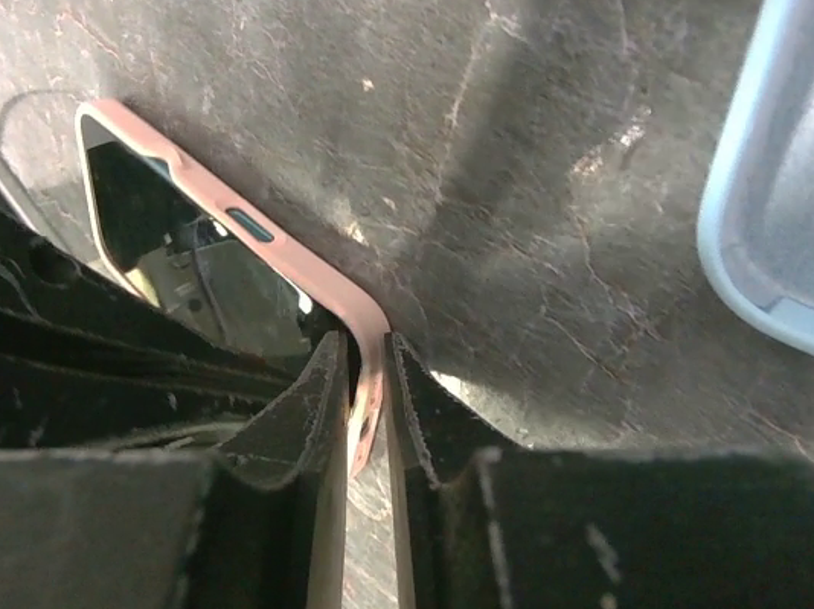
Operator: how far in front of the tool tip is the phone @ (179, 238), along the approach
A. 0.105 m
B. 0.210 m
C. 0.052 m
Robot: C
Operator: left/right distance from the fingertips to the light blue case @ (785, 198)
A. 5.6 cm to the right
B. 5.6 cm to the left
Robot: A
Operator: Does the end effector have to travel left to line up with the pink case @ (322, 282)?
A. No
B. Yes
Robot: B
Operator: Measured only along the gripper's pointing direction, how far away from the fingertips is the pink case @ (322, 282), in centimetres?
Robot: 1.5 cm
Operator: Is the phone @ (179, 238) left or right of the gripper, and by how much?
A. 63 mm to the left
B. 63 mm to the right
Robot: A
